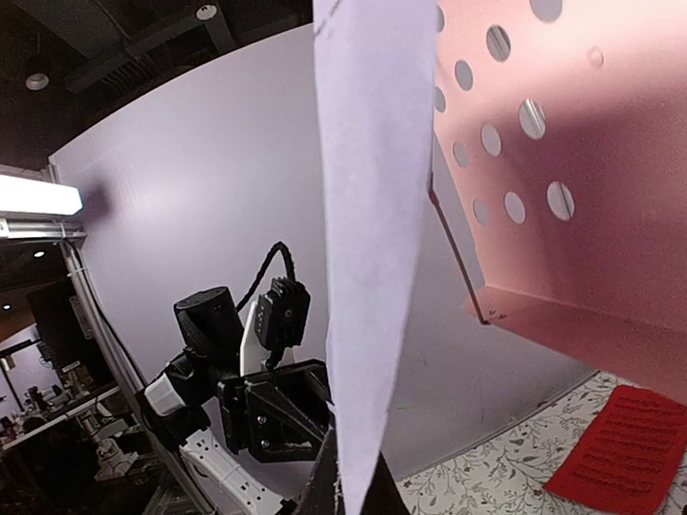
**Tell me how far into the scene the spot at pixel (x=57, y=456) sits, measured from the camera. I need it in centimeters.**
234.3 cm

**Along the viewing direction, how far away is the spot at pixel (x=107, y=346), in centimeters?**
62.7 cm

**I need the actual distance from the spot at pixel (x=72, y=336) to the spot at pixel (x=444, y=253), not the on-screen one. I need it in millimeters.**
859 mm

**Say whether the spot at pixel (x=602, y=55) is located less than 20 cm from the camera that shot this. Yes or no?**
yes

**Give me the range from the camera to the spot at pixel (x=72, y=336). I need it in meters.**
0.683 m

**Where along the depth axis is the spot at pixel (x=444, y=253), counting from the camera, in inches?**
27.3 in

